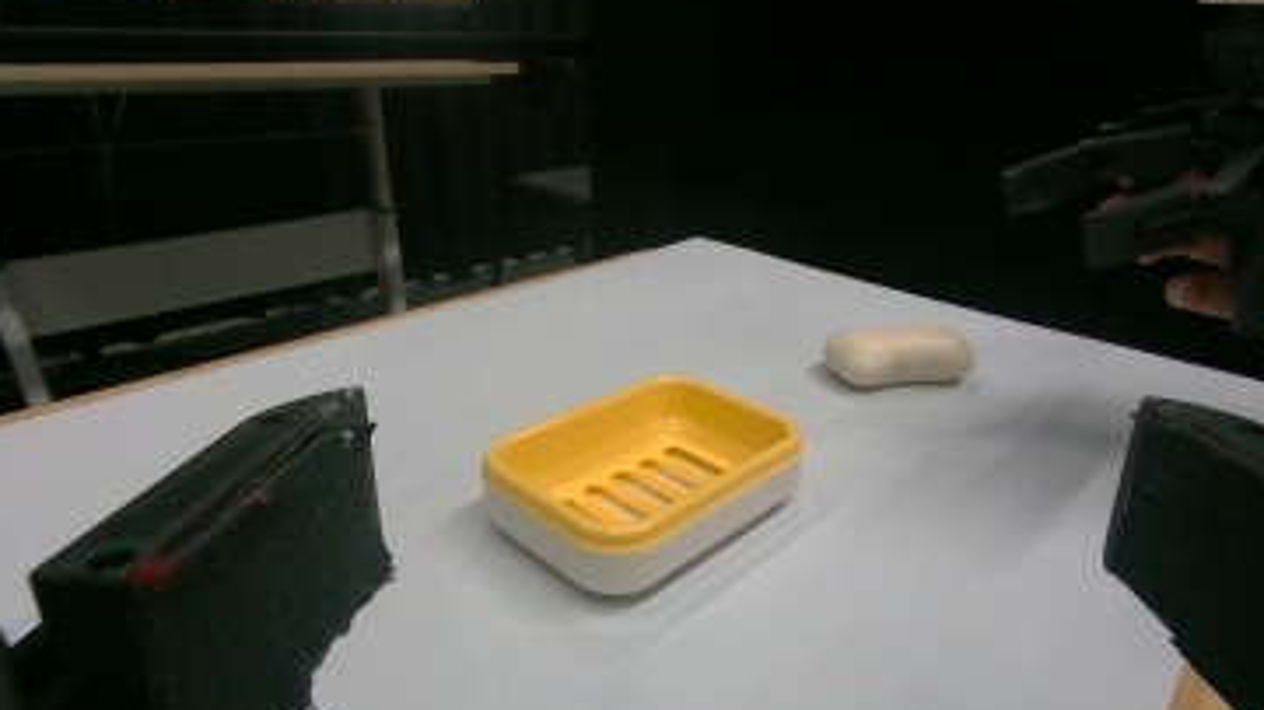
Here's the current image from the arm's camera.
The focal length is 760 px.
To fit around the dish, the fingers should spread 135 mm.
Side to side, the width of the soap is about 37 mm.
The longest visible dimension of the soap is 96 mm.
